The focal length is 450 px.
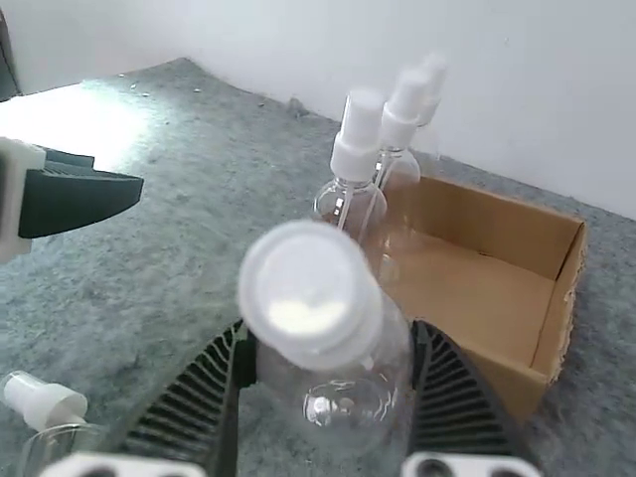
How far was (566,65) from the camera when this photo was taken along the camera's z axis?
42.7 centimetres

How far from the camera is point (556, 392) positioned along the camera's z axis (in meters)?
0.278

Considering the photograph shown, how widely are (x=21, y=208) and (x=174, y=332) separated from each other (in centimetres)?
15.5

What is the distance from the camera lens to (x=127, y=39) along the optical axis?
2.808ft

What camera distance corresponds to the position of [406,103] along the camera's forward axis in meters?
0.254

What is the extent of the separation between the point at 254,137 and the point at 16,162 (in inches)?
16.35

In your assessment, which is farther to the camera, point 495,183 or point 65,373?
point 495,183

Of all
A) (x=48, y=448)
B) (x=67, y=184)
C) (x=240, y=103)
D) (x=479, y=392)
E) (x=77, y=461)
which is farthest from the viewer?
(x=240, y=103)

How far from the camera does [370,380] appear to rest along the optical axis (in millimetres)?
114

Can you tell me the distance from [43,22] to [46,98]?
580 mm

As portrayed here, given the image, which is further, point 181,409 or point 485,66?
point 485,66

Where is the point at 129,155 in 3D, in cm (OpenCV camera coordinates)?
(-21.7, -9.2, 49.3)

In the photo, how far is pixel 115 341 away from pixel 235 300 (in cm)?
7.9

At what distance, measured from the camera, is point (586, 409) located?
0.883 feet

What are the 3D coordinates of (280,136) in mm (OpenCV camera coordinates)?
(-58, -128, 556)

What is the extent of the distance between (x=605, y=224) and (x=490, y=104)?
168 mm

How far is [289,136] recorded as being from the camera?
557mm

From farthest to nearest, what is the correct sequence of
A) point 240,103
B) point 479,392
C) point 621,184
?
point 240,103 > point 621,184 > point 479,392

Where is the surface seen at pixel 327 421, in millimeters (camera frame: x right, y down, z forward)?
(0, 47, 116)

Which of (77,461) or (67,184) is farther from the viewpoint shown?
(67,184)

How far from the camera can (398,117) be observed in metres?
0.260

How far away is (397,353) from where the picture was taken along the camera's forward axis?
11.6 centimetres

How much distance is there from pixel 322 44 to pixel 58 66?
2.771 ft
